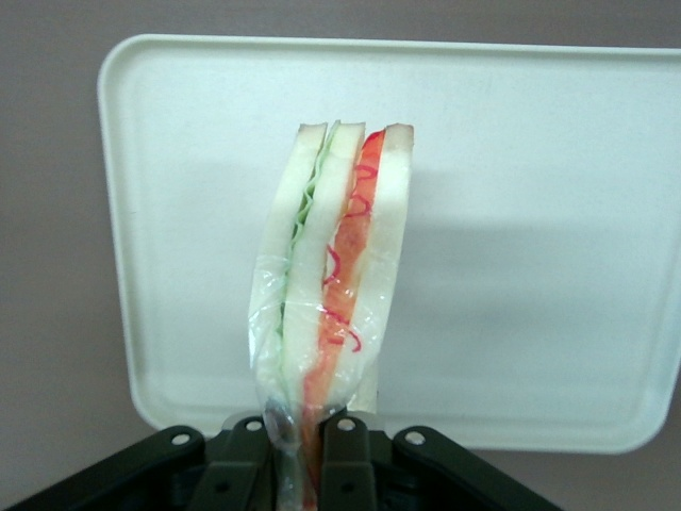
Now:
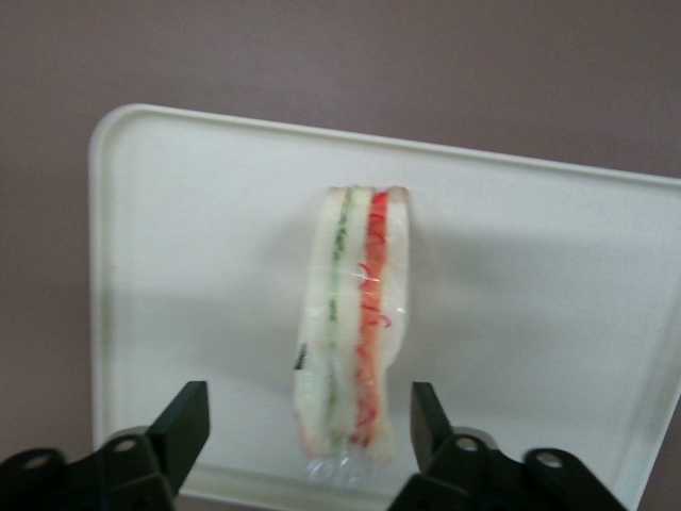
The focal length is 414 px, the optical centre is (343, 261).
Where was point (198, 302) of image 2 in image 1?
[221, 236]
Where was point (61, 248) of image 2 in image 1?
[75, 198]
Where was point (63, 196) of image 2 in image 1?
[72, 143]
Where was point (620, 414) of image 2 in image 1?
[644, 296]
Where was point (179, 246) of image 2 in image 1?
[196, 180]
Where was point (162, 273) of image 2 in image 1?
[181, 210]
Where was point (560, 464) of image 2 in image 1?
on the gripper
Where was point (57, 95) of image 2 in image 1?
[54, 35]
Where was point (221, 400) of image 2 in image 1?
hidden
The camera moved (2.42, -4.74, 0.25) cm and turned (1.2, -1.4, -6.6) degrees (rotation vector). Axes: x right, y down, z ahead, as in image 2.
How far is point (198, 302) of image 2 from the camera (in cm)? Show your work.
Same point in image 1: (221, 236)
Lens distortion: small
With the camera's turn undone = (221, 236) rotated by (-1.2, 1.4, 6.6) degrees = (235, 232)
Disparity in y = 232 - 302 = -70 px
Pixels from centre = 232 - 261 = -29 px
Depth = (focal length · move down - pixels from centre · move ahead) / disparity = (414 · (-4.74) - (-29) · 0.25) / (-70) = (-1962.36 - (-7.25)) / (-70) = -1955.11 / (-70) = 27.9 cm
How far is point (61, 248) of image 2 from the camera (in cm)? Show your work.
Same point in image 1: (75, 198)
Lens distortion: small
With the camera's turn undone = (75, 198) rotated by (-1.2, 1.4, 6.6) degrees = (98, 179)
Disparity in y = 179 - 248 = -69 px
Pixels from centre = 179 - 261 = -82 px
Depth = (focal length · move down - pixels from centre · move ahead) / disparity = (414 · (-4.74) - (-82) · 0.25) / (-69) = (-1962.36 - (-20.5)) / (-69) = -1941.86 / (-69) = 28.1 cm
